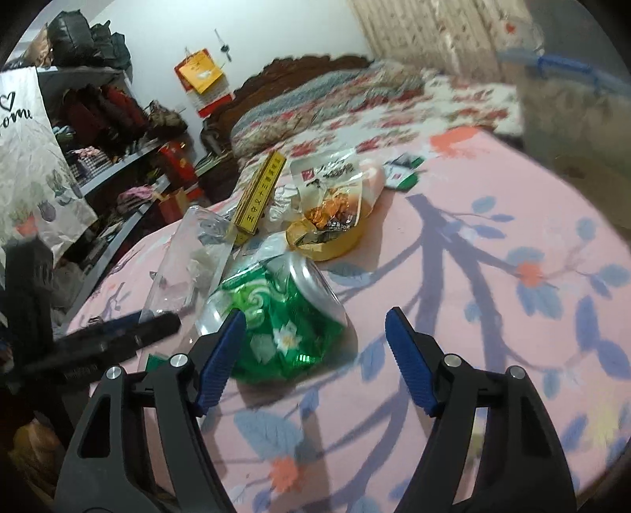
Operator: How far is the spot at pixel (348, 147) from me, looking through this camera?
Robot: It's roughly 77.3 centimetres from the lens.
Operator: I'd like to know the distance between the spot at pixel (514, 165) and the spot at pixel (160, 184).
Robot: ~221.7 centimetres
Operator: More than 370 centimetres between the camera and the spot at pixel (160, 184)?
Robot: no
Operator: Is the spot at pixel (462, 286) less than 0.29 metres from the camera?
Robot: yes
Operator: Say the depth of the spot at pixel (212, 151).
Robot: About 202.2 centimetres.
